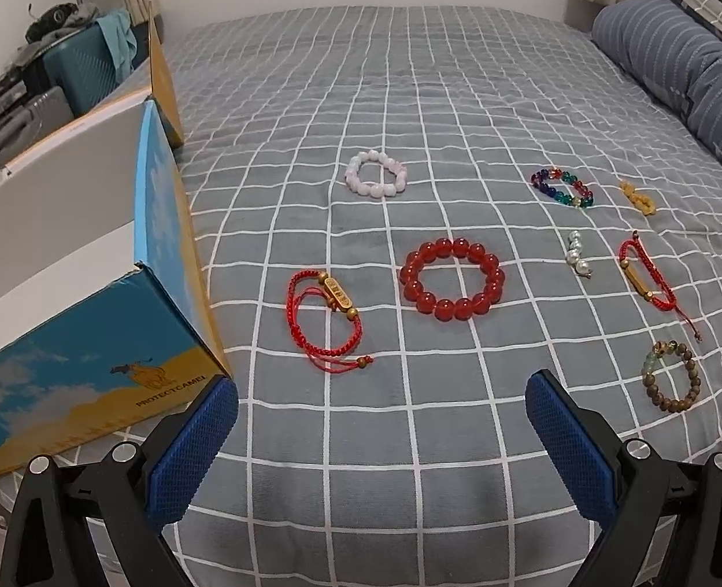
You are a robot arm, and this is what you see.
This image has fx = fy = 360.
1. What distance separates point [345, 473] from the camera (cm)? Number only.
17.8
2. Along the viewing direction, how far away is the grey checked bedspread at [442, 75] (cm)? Number only.
56.9
3. What is the direct line distance between the grey checked bedspread at [442, 75] and point [656, 344] (cm)? Number only.
59.0
4. How far apart are point [222, 531] and point [220, 192] in real space, point to point (cm)? Number only.
30.7
5. What distance is there between point [345, 473] and point [294, 264] (cm)? Number only.
15.9
6. I'm checking: point [197, 229] further than 10 cm from the camera? Answer yes or no.
Yes.
7. Let me know the depth of point [656, 344]. [cm] Number only.
19.9
